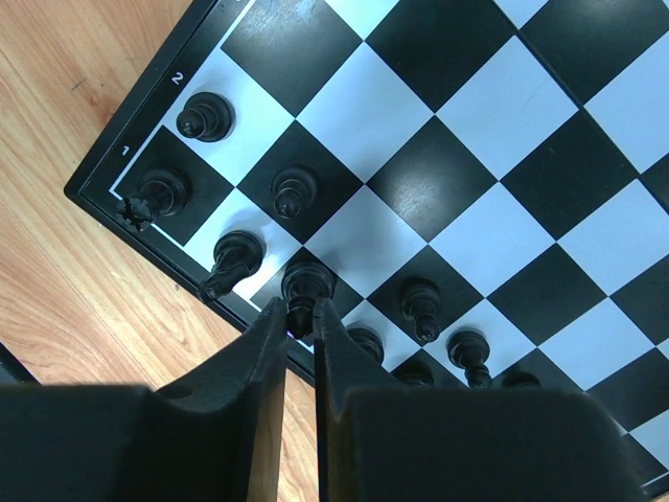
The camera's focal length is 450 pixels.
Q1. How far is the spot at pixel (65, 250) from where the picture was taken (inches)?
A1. 7.3 in

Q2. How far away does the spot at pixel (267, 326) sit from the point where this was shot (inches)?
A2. 4.4 in

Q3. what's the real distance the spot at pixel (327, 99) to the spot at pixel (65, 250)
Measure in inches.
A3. 5.1 in

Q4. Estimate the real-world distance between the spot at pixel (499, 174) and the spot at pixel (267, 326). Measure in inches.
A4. 3.6 in

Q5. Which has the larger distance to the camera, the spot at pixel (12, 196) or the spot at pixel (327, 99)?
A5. the spot at pixel (12, 196)

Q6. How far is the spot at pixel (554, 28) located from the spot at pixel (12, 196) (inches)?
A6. 8.0 in

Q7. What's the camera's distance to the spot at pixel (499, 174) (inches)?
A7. 5.9 in

